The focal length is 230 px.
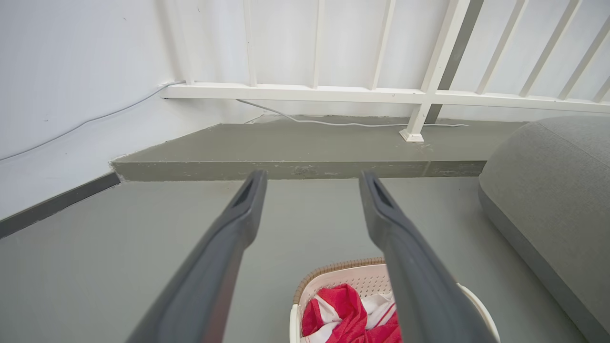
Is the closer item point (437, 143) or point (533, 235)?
point (533, 235)

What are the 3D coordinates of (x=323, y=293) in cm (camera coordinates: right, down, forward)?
(3.6, 22.8, 40.4)

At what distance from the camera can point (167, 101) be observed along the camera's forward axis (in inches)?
28.48

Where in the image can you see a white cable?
[333,124]

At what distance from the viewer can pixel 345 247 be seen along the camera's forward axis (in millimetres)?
587

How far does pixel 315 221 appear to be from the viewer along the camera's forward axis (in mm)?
648

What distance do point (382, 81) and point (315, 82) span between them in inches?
15.70

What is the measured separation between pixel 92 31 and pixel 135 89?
0.160m

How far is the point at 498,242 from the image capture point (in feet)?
2.021

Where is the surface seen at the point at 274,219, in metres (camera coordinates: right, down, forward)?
(-0.080, 0.157, 0.647)

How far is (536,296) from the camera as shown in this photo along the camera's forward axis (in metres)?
0.499

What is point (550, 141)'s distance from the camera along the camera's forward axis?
1.557ft

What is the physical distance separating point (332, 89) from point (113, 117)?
25.31 inches

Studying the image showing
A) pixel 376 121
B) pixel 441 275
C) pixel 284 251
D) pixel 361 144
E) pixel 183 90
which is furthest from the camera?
pixel 376 121

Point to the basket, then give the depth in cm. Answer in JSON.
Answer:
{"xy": [353, 277], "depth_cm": 41.2}

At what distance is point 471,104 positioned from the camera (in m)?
0.809

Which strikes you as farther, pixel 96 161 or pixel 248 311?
pixel 96 161

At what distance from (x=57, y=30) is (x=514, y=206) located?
110.8 cm

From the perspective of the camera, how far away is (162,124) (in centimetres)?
74.7
